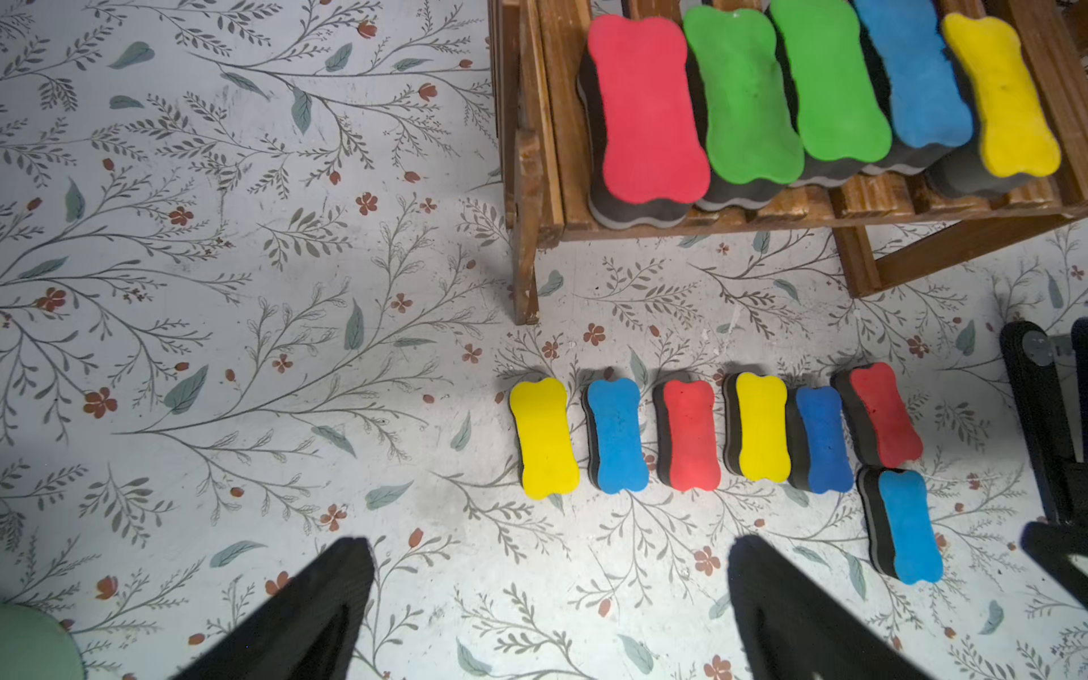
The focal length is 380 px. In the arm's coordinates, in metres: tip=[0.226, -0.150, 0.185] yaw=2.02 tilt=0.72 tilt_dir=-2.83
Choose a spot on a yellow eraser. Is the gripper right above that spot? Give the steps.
Yellow eraser: at (538, 400)
Where the gripper would land: (513, 481)
Offset right in the image ~ 0.015 m
Offset up in the image ~ 0.050 m
Image right, in the arm's axes = (cos(yaw), sin(yaw)) = (cos(2.02), sin(2.02)) = (-0.434, 0.901)
Image up, in the arm's axes = (-sin(yaw), cos(yaw)) = (-0.901, -0.434)
Move = offset right * image right + offset up * image up = 0.015 * (-0.434, 0.901) + 0.050 * (-0.901, -0.434) = (-0.052, -0.008) m
Target = tip + move = (0.226, -0.150) + (-0.052, -0.008) = (0.174, -0.158) m
Length of the move = sqrt((-0.052)**2 + (-0.008)**2) = 0.053 m
Lined up (within 0.02 m)? 0.053 >= 0.02, so no
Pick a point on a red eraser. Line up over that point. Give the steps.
Red eraser: at (655, 159)
Where the gripper would land: (513, 481)
Offset right in the image ~ 0.038 m
Offset up in the image ~ 0.111 m
Image right, in the arm's axes = (cos(yaw), sin(yaw)) = (cos(2.02), sin(2.02)) = (-0.434, 0.901)
Image up, in the arm's axes = (-sin(yaw), cos(yaw)) = (-0.901, -0.434)
Move = offset right * image right + offset up * image up = 0.038 * (-0.434, 0.901) + 0.111 * (-0.901, -0.434) = (-0.117, -0.014) m
Target = tip + move = (0.226, -0.150) + (-0.117, -0.014) = (0.109, -0.164) m
Length of the move = sqrt((-0.117)**2 + (-0.014)**2) = 0.118 m
Lined up to begin with (within 0.02 m)? 0.118 >= 0.02, so no
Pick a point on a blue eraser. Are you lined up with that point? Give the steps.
Blue eraser: at (617, 466)
Where the gripper would land: (513, 481)
Offset right in the image ~ 0.069 m
Offset up in the image ~ 0.009 m
Image right, in the arm's axes = (cos(yaw), sin(yaw)) = (cos(2.02), sin(2.02)) = (-0.434, 0.901)
Image up, in the arm's axes = (-sin(yaw), cos(yaw)) = (-0.901, -0.434)
Move = offset right * image right + offset up * image up = 0.069 * (-0.434, 0.901) + 0.009 * (-0.901, -0.434) = (-0.038, 0.058) m
Target = tip + move = (0.226, -0.150) + (-0.038, 0.058) = (0.188, -0.092) m
Length of the move = sqrt((-0.038)**2 + 0.058**2) = 0.069 m
Lined up (within 0.02 m)? 0.069 >= 0.02, so no
